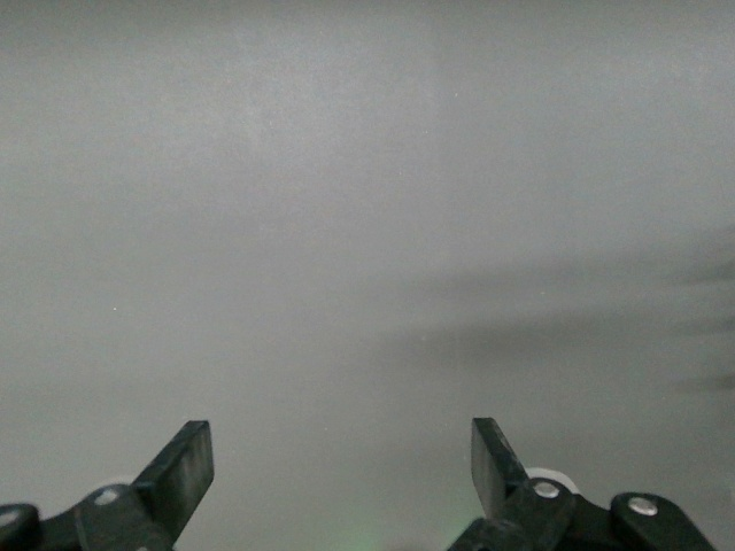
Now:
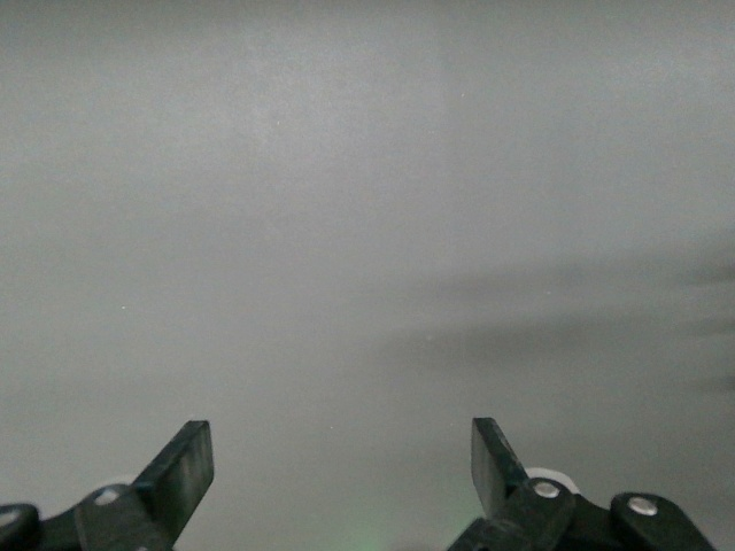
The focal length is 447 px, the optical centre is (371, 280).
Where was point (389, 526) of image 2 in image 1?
[384, 527]
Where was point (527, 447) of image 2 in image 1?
[522, 447]
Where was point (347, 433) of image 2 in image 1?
[341, 434]
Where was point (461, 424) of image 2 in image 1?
[458, 424]
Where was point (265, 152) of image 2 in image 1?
[258, 151]
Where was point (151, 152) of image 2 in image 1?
[142, 151]
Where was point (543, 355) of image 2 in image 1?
[537, 355]
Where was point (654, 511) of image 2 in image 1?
on the gripper
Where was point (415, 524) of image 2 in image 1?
[409, 524]
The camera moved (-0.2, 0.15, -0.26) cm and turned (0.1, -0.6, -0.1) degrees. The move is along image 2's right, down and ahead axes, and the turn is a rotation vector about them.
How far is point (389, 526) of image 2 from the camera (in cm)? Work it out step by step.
In image 1: (384, 527)
Lens distortion: small
With the camera's turn undone = (384, 527) rotated by (-0.1, 0.6, 0.1) degrees = (388, 528)
Parallax in y = 528 - 526 = 2 px, too small to triangulate
Depth by eye: about 63.6 cm
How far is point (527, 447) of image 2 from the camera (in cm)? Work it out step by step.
In image 1: (522, 447)
Lens distortion: small
With the camera's turn undone = (522, 447) rotated by (-0.1, 0.6, 0.1) degrees = (527, 449)
Parallax in y = 449 - 447 = 2 px, too small to triangulate
Depth by eye: about 59.8 cm
